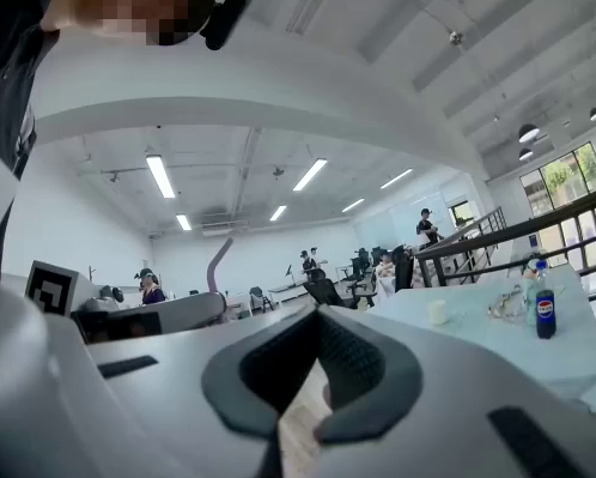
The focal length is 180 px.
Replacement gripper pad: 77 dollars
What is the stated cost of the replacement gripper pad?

The replacement gripper pad costs 77 dollars.

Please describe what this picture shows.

The picture shows a wide-angle view past dark gripper jaws into a bright white room with several people, desks, chairs, and a table on the right holding a bottle and other items.

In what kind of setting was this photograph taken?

A bright indoor workspace

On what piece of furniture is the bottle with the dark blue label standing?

The bottle is standing on the light-coloured table on the right.

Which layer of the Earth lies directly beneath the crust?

The mantle

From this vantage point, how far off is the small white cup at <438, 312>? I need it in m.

approximately 0.66 m

